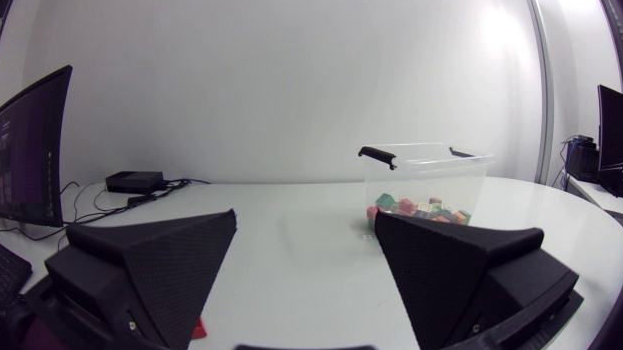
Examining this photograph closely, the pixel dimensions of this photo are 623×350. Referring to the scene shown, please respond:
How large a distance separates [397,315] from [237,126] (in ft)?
2.377

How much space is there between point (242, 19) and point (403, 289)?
87.0cm

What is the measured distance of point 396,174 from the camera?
365 millimetres

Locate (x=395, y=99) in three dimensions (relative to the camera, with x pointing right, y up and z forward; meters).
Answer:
(0.310, 0.271, 0.756)

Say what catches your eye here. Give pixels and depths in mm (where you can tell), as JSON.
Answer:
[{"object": "lone red brick", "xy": [199, 328]}, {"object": "container", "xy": [425, 175], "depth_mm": 336}]

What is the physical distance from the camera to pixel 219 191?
28.37 inches

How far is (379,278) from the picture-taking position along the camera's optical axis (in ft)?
1.073

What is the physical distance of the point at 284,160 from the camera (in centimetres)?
79.5

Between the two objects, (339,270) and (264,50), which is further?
(264,50)

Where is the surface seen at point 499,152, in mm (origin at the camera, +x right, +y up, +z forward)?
(944, 90, 844)

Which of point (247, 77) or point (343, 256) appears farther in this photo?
point (247, 77)

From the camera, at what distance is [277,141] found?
0.775 metres

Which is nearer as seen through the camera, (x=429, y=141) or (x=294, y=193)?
(x=294, y=193)

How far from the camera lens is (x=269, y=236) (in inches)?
18.13

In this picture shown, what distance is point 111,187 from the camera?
627 millimetres

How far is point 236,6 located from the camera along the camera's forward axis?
62.5cm

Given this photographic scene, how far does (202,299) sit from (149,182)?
2.577 ft

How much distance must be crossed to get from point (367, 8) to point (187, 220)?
893mm
